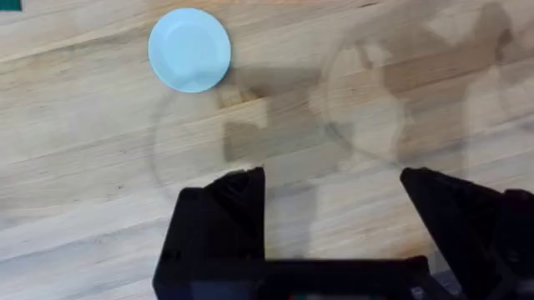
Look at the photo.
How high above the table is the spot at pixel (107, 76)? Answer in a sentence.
It's 0mm up.

